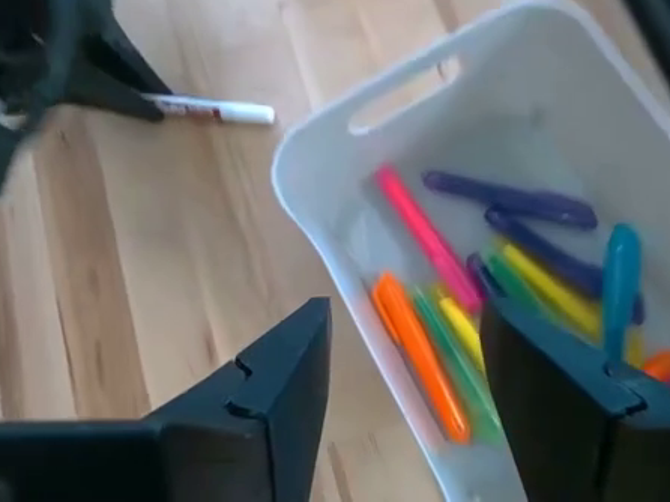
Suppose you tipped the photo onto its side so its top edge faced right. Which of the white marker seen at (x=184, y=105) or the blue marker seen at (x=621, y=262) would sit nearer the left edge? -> the blue marker
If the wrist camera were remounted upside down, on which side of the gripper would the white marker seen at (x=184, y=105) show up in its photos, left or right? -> right
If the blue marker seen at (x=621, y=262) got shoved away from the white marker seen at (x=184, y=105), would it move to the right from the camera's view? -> yes
